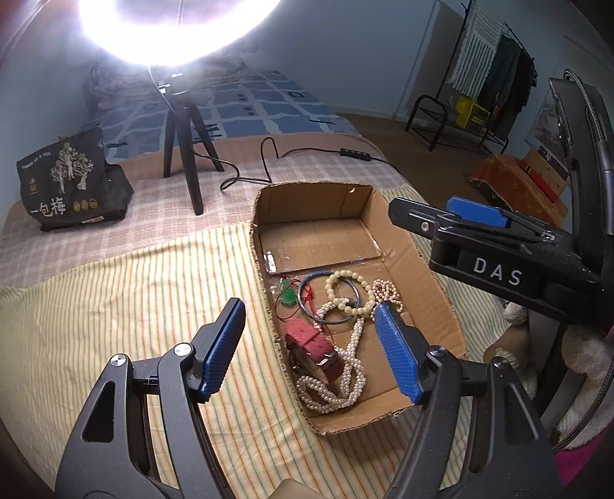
- Which is closer to the camera if you compare the surface at (311, 214) and the surface at (252, 79)?
= surface at (311, 214)
- Judge whether the surface at (339, 58) lies more than 80 cm away from the camera. True or false?
= True.
- Report the point-to-point distance between the surface at (241, 251) and the surface at (311, 214). Use centimetres. Digits only.
= 10.7
